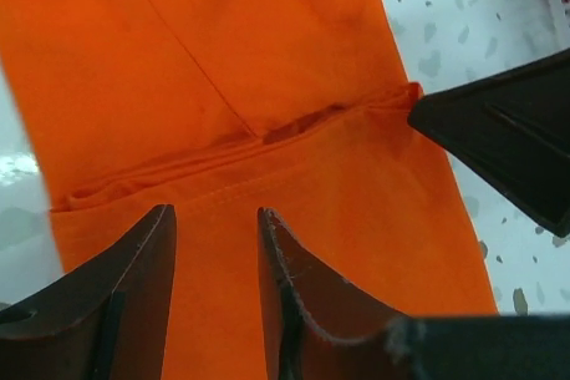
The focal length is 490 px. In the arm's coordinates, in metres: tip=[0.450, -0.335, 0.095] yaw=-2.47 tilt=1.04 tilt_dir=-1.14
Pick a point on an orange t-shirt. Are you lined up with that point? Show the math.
Orange t-shirt: at (199, 56)
Where the gripper would land if lowered straight down: (156, 214)
Error right in the picture ≈ 0.017 m
Error up in the picture ≈ 0.075 m
Picture right, in the arm's axes = (cos(yaw), sin(yaw)) = (cos(-2.47), sin(-2.47)) = (-0.783, -0.622)
Picture up, in the arm's axes = (-sin(yaw), cos(yaw)) = (0.622, -0.783)
Move = error right * picture right + error up * picture up = 0.017 * (-0.783, -0.622) + 0.075 * (0.622, -0.783) = (0.033, -0.069) m
Target = tip + move = (0.450, -0.335) + (0.033, -0.069) = (0.483, -0.404) m
Length of the move = sqrt(0.033^2 + (-0.069)^2) = 0.076 m
Lined up (within 0.02 m)? 0.076 >= 0.02, so no
